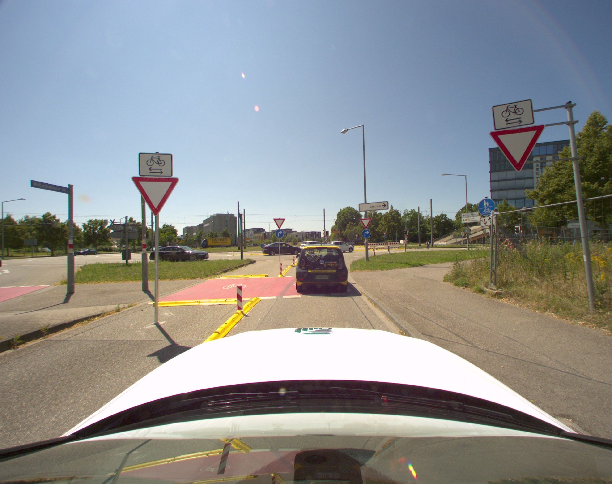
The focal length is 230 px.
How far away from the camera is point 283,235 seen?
16263mm

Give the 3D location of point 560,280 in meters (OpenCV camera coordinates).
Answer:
(5.00, 0.78, 4.58)

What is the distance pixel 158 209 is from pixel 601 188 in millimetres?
35734

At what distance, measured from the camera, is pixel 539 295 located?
4.49 m

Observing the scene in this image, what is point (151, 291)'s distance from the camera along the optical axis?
294 inches

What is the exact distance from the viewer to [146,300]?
629cm

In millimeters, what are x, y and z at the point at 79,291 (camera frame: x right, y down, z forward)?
(-7921, 1730, 7858)

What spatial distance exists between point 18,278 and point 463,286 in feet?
67.7

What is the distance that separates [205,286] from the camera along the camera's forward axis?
26.6 feet

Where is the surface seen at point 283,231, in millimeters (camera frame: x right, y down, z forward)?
(-1919, -620, 16350)

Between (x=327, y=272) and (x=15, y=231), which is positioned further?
(x=15, y=231)

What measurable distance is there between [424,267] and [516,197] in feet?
263

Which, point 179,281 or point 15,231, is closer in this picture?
point 179,281

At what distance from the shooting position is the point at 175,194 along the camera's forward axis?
4661 millimetres

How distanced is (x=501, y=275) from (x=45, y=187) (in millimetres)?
13176

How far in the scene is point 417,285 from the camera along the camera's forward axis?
7.21 metres

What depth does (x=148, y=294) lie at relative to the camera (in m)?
7.03

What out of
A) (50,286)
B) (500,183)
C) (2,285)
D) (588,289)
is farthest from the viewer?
(500,183)

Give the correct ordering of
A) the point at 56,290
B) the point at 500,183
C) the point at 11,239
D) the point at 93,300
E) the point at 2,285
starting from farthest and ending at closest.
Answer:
the point at 500,183
the point at 11,239
the point at 2,285
the point at 56,290
the point at 93,300

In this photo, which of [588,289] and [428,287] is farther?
[428,287]

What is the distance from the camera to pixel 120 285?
8.99 meters

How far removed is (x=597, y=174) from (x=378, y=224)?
53512 mm

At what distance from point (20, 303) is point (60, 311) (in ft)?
9.31
